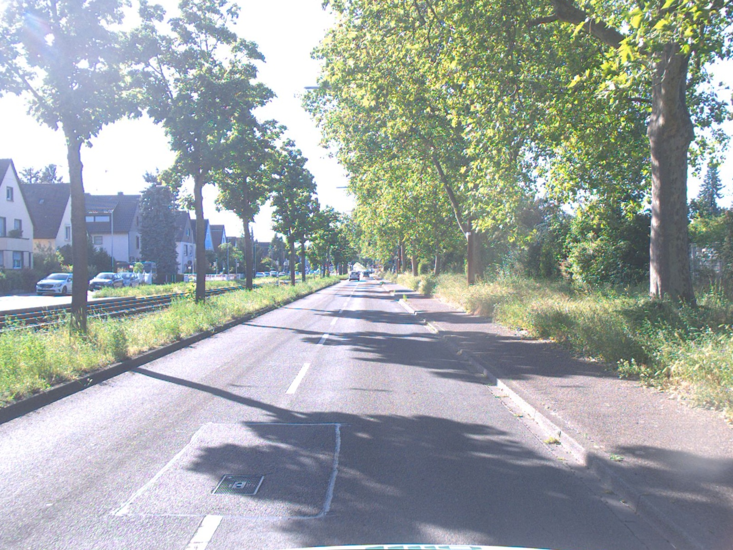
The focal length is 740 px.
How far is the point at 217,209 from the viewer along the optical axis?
32.2 m

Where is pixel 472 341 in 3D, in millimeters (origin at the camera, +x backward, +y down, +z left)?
(-15021, 1287, -2151)

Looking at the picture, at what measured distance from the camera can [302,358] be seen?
12.9m

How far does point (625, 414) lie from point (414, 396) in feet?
8.58

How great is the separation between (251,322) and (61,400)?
12.5 m

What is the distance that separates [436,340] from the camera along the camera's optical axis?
52.3 feet

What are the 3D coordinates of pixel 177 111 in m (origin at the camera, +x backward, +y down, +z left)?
(-20.83, -4.36, 5.27)

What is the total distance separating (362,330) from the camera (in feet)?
61.0

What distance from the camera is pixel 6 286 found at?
50.3 meters

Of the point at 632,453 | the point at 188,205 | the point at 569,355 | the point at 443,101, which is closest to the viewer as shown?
the point at 632,453

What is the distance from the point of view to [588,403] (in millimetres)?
8001

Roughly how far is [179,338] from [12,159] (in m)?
56.5

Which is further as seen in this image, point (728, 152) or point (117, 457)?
point (728, 152)

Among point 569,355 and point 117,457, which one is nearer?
point 117,457

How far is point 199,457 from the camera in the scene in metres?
6.16

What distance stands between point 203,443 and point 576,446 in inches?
131

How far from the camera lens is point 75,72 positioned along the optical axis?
12310 mm

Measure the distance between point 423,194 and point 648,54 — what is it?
1324 inches

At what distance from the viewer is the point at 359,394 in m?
9.13

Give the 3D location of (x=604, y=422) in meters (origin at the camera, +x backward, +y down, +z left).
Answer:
(-6.99, 1.34, -2.27)

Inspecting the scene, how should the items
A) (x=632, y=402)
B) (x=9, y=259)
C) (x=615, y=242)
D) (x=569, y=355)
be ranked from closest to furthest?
(x=632, y=402)
(x=569, y=355)
(x=615, y=242)
(x=9, y=259)

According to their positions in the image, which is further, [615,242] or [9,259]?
[9,259]

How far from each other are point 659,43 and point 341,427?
4.29 metres
